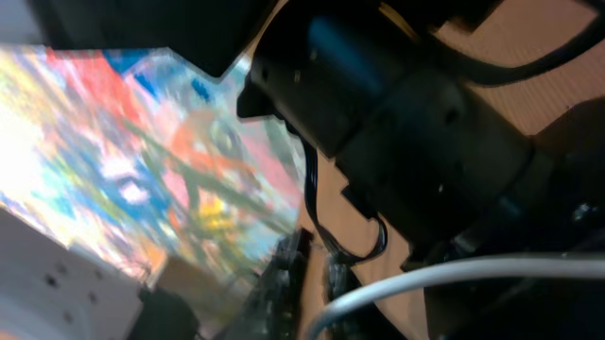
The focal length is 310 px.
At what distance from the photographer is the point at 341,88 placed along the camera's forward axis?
0.343ft

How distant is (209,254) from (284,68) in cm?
137.7

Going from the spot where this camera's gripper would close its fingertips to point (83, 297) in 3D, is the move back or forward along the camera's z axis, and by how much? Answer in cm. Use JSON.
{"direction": "forward", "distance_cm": 13.1}

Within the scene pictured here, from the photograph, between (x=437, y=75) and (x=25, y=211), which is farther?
(x=25, y=211)

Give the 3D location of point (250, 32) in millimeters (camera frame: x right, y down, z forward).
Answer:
(-14, -38, 85)

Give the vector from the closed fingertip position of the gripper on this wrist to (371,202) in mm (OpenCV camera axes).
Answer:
(26, -23, 16)

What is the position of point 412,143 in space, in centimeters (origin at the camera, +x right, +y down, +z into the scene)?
(3.6, -0.8, 9.8)

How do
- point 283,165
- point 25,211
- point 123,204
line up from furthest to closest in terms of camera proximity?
point 25,211 > point 123,204 > point 283,165

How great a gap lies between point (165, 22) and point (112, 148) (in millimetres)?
1103

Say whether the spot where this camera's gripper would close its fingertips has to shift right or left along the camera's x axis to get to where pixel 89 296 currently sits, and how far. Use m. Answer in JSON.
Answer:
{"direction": "left", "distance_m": 0.159}

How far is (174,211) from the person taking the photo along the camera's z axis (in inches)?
46.85

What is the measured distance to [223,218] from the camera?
3.778ft

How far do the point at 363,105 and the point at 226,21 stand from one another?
0.049 metres

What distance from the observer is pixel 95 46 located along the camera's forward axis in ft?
0.276

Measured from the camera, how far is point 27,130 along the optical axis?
3.432 ft

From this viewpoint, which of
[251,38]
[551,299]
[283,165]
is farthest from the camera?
[283,165]

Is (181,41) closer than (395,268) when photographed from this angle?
Yes

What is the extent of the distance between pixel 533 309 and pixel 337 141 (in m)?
0.070

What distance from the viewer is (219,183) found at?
1014mm

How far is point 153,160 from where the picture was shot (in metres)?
1.008

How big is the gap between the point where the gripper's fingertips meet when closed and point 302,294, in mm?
299

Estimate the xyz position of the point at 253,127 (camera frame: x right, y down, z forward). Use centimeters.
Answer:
(-12.2, -11.1, 82.0)

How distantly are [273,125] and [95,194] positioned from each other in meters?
0.902

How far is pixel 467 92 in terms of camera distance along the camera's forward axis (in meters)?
0.100

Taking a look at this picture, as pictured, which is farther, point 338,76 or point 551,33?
point 551,33

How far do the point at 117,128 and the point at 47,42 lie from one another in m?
0.990

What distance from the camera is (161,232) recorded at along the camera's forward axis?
1329mm
